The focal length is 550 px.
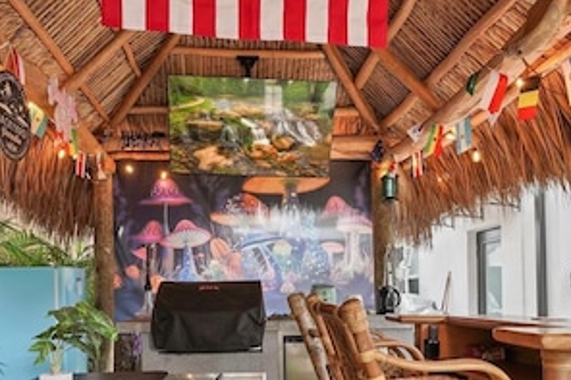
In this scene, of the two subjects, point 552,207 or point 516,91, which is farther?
point 552,207

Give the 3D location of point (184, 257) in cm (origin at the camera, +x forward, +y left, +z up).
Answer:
(664, 125, -85)

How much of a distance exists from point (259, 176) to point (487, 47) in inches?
121

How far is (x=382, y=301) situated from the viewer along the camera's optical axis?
552 centimetres

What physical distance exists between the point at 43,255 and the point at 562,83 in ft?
15.1

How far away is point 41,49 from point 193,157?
1901 mm

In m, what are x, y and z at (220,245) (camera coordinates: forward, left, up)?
(6.69, 0.81, -0.71)

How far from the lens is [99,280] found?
20.8ft

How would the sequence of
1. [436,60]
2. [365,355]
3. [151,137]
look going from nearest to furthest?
1. [365,355]
2. [436,60]
3. [151,137]

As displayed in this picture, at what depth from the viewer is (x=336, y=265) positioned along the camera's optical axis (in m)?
6.77

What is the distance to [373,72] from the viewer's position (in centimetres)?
625

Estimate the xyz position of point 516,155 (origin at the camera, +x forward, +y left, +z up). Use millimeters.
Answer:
(5400, -2198, 304)

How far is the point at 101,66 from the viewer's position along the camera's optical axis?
5.21 meters

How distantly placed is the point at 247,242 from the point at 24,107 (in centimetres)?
357

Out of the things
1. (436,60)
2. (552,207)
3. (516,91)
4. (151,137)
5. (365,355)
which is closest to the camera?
(365,355)

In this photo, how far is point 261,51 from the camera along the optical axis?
6027 mm

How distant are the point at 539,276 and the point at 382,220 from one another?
16.2ft

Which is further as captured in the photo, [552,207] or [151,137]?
[552,207]

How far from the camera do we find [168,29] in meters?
2.59

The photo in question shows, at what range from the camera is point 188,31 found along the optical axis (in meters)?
2.66

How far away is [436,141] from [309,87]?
4.65 feet

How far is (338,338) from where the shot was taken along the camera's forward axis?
7.45ft

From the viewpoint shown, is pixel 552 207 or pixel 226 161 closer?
pixel 226 161
